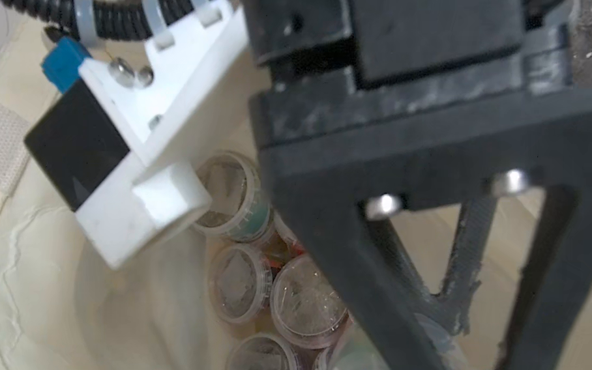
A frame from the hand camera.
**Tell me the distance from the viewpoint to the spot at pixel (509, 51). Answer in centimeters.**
About 7.3 cm

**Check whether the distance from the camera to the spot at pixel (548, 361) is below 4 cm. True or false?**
False

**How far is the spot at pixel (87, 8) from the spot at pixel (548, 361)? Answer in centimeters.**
About 14.8 cm

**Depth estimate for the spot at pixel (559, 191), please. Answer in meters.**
About 0.076 m

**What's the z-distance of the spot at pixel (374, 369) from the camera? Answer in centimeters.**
About 10.9 cm

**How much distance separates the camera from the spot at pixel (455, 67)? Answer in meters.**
About 0.075 m

